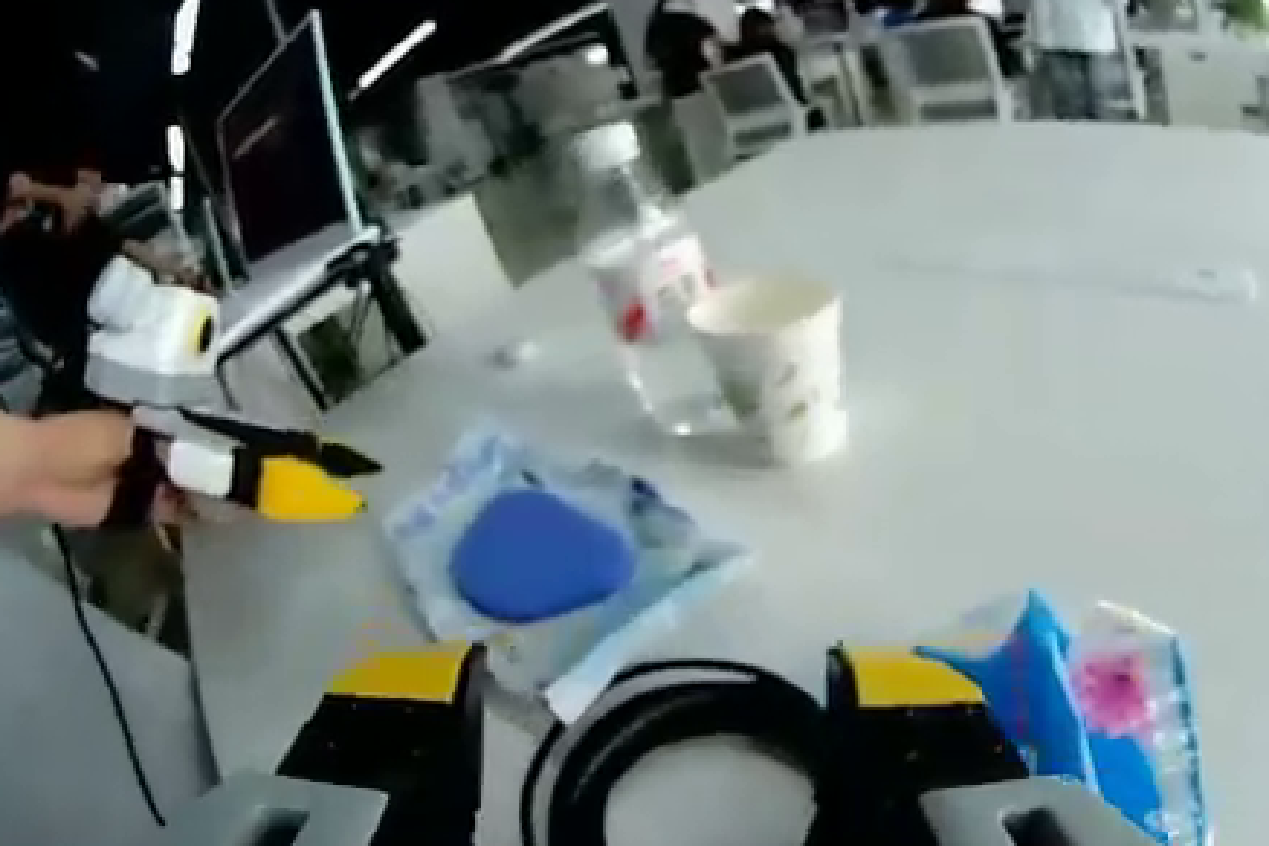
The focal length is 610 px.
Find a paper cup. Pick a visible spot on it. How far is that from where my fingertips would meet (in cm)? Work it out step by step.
Where the fingertips would meet: pixel (697, 629), depth ≈ 12.8 cm
Paper cup: pixel (780, 346), depth ≈ 26.0 cm
Forward = object depth - fingertip depth = 26.0 - 12.8 = 13.2 cm
Right of the fingertips ≈ 4.7 cm
Down from the fingertips ≈ -7.0 cm
Straight-line distance = sqrt(forward^2 + right^2 + down^2) = sqrt(13.2^2 + 4.7^2 + (-7.0)^2) = 15.7 cm
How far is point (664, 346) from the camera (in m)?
0.322
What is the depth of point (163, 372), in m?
0.241
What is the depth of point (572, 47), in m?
4.487
